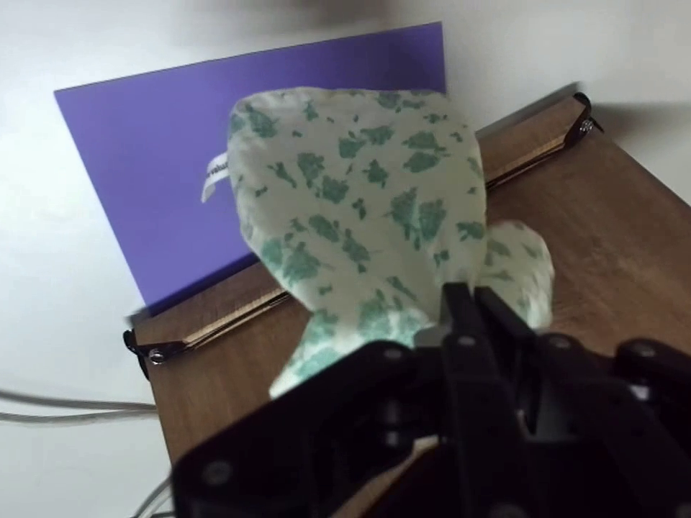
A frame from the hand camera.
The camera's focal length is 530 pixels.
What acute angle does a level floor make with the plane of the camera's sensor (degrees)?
34 deg.

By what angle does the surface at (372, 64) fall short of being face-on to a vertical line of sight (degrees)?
0 deg.

